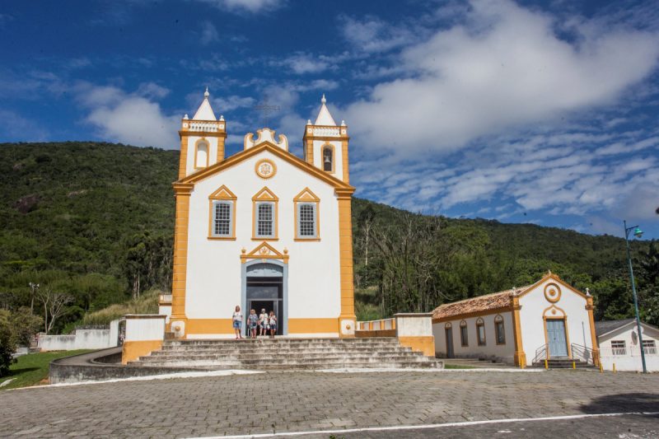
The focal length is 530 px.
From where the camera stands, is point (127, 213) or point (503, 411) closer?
point (503, 411)

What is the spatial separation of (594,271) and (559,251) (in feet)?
39.1

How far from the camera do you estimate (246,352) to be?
16469 mm

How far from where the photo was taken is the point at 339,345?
1745 cm

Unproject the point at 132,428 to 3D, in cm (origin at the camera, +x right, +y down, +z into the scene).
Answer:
(-259, 275, 696)

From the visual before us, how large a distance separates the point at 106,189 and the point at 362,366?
72.8 metres

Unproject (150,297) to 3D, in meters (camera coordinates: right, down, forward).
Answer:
(-14.94, 6.53, 44.19)

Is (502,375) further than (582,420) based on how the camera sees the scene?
Yes

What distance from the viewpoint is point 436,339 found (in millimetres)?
32812

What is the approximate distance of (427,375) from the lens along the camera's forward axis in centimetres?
1341

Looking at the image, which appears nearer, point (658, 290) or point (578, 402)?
point (578, 402)

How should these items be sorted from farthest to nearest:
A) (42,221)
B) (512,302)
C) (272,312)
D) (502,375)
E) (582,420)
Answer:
(42,221), (512,302), (272,312), (502,375), (582,420)

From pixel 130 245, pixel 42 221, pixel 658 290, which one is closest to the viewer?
pixel 658 290

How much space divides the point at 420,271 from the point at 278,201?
1624 cm

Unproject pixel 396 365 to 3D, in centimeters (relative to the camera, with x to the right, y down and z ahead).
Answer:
(203, 442, 1605)

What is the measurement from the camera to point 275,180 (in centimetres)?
2252

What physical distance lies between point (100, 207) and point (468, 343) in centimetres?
5935

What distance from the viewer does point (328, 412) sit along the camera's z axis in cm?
784

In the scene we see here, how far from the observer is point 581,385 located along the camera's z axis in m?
11.0

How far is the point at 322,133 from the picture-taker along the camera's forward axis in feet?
80.4

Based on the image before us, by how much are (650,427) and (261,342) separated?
1255 cm

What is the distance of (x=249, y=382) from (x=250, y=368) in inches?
151

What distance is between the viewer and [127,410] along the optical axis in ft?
26.9
